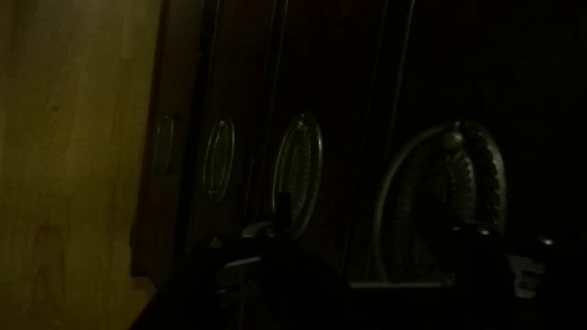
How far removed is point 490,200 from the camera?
0.152 m

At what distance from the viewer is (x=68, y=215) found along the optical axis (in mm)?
710

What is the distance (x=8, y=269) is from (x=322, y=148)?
74.7 centimetres

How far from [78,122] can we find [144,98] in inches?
5.50

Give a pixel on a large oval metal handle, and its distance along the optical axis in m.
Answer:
(462, 178), 0.162 m

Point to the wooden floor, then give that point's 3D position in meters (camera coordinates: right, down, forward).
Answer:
(69, 137), at (-0.463, -0.059, 0.687)

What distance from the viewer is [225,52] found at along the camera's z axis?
1.375 ft

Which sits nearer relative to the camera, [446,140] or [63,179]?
[446,140]

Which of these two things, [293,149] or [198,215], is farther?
[198,215]

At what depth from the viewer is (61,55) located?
0.658 m

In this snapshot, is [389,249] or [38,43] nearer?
[389,249]

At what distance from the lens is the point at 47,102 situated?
65.8 cm

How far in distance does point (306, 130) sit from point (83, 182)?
64.2cm

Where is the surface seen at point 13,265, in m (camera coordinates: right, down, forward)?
(-0.560, 0.197, 0.668)

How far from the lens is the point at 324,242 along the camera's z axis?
249mm

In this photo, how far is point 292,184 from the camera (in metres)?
0.282

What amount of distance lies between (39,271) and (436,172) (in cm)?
82.5

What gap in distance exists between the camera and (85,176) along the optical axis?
71.6 centimetres

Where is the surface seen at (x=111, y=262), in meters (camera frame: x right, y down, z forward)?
(-0.424, 0.221, 0.774)
